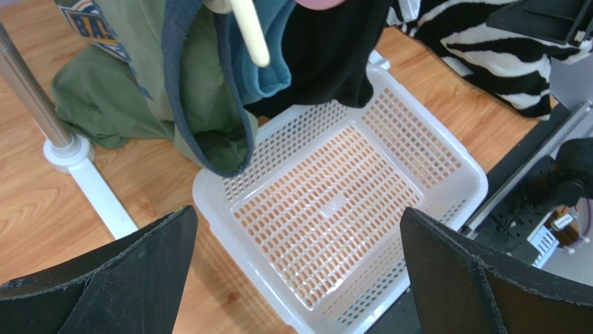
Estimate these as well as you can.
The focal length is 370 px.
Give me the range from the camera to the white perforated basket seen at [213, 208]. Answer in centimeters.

43.2 centimeters

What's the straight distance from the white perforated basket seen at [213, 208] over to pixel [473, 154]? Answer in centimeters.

49.0 centimeters

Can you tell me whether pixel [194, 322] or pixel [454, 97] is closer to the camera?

pixel [194, 322]

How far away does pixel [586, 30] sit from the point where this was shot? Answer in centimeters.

36.4 centimeters

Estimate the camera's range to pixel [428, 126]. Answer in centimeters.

54.8 centimeters

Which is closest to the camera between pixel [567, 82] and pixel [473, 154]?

pixel [473, 154]

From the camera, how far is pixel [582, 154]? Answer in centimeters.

53.6 centimeters

